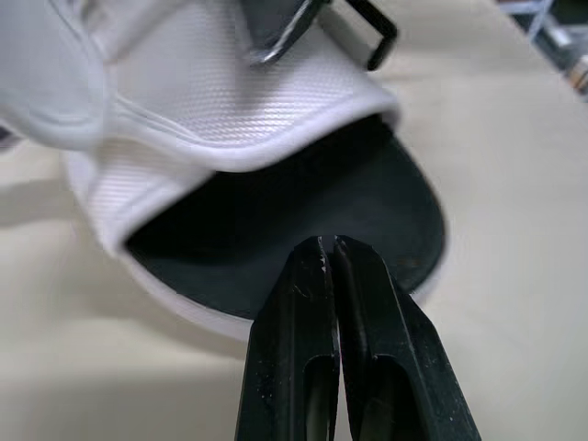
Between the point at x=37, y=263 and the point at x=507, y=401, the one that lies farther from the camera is the point at x=37, y=263.
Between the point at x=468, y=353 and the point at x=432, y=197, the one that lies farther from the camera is the point at x=432, y=197.
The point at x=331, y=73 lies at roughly 0.088 m from the camera.
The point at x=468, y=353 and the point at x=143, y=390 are 0.089 m apart.
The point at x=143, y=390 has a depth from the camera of 0.096 m.
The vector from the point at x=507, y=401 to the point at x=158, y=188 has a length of 0.106 m.
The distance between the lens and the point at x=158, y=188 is 0.091 m.
